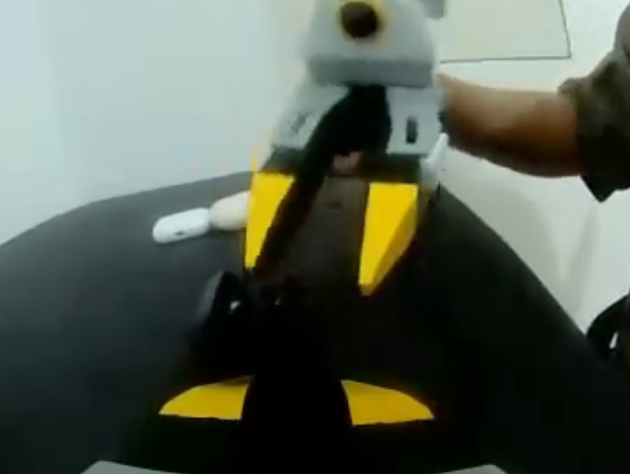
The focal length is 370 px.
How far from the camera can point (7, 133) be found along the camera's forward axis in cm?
50.8

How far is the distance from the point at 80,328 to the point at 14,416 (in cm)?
8.3

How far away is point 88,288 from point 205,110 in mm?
478

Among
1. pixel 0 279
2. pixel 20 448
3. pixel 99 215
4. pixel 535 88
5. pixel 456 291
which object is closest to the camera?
pixel 20 448

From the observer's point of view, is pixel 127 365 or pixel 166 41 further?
pixel 166 41

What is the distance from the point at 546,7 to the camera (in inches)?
21.51

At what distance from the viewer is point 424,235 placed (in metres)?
0.27

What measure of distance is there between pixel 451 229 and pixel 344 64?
0.470 ft

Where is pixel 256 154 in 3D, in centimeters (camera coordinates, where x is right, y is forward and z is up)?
(-10.9, 67.6, 15.3)

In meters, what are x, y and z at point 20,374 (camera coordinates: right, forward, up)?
(-0.164, 0.151, -0.082)

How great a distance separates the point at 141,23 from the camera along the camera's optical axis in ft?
1.90

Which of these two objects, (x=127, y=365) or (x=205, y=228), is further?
(x=205, y=228)

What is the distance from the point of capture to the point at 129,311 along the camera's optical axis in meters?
0.21

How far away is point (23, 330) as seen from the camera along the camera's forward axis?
20.0 centimetres

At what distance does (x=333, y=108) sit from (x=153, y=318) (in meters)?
0.16

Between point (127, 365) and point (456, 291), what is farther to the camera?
point (456, 291)

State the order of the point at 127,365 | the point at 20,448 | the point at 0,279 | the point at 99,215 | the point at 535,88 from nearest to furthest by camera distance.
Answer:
the point at 20,448
the point at 127,365
the point at 0,279
the point at 99,215
the point at 535,88

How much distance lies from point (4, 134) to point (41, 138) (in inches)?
4.07

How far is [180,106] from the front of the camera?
644 millimetres

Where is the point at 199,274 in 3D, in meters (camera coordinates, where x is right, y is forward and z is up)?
(-0.081, 0.256, -0.027)

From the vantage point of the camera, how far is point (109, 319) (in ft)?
0.68

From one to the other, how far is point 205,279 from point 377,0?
20.3 centimetres

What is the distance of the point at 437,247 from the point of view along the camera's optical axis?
24.0cm
